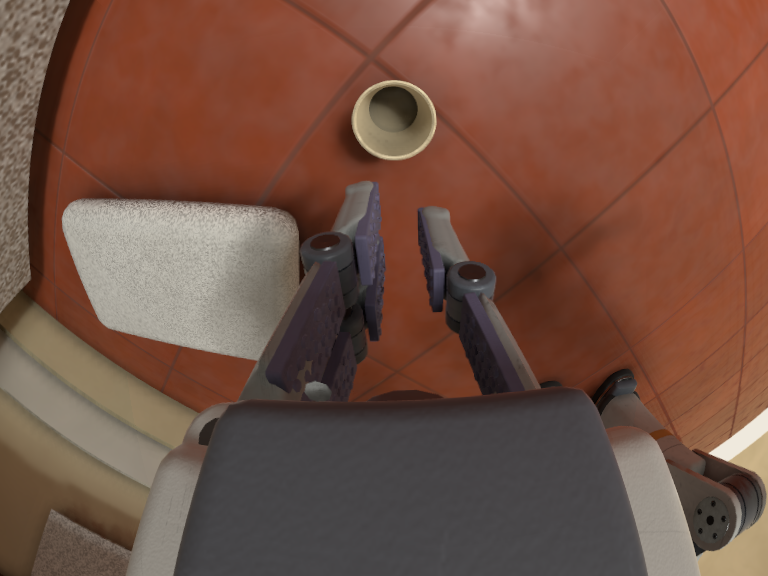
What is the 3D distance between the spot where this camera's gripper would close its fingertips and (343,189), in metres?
0.22

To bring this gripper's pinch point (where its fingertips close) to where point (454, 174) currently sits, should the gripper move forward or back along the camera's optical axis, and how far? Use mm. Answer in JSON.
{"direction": "forward", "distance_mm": 187}

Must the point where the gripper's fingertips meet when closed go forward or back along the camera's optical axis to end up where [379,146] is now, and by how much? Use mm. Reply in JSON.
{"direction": "forward", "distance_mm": 112}

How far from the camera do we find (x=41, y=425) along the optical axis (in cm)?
38.0

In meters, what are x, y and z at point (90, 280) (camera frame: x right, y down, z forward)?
(-0.402, -0.010, 0.333)

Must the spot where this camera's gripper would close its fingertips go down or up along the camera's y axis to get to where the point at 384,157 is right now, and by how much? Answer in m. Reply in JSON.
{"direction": "up", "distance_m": 0.079}

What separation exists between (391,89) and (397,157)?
0.280ft

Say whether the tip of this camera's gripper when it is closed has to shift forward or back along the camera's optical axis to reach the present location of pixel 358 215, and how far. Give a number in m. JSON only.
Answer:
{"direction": "back", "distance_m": 0.027}

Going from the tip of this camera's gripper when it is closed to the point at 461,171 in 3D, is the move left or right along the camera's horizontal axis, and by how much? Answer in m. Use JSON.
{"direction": "right", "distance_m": 0.071}

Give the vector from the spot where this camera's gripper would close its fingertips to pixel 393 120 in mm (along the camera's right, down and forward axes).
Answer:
(2, -137, 147)

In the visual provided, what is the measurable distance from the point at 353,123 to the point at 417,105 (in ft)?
0.29

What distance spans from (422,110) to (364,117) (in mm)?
48

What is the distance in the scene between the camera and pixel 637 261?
37.2 centimetres

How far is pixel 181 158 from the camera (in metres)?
0.30

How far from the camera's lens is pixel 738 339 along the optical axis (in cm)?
48.8

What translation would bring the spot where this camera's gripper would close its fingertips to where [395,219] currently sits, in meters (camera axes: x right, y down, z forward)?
(0.006, -0.057, 0.220)

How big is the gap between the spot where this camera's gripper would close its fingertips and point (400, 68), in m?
0.22

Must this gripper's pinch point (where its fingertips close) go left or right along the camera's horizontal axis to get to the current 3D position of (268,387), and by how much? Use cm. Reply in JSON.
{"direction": "left", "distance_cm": 2.9}

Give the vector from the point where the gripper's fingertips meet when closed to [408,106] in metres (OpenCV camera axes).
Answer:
(0.015, -0.147, 0.139)

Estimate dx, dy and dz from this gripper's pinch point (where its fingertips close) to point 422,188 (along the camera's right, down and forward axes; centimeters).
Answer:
(3.3, -8.5, 19.7)
